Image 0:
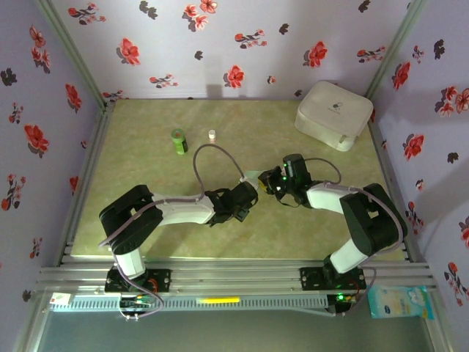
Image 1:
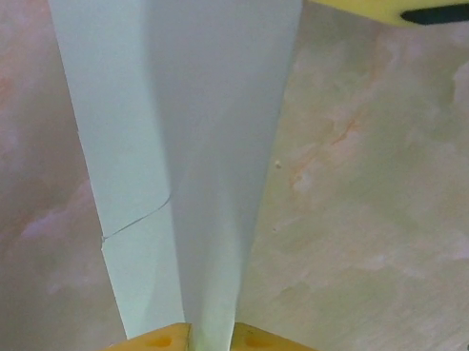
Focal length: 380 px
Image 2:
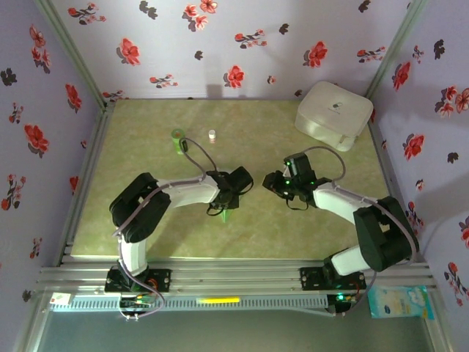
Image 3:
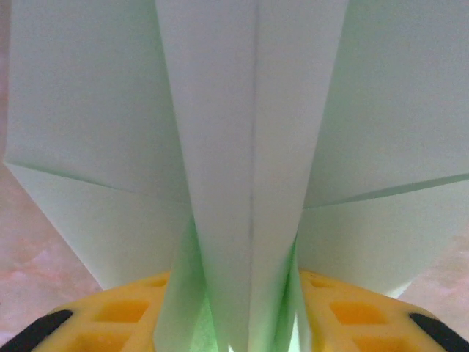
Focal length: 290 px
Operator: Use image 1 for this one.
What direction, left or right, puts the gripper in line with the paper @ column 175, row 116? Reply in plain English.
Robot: Compared with the jaws, the paper @ column 175, row 116 is off to the left.
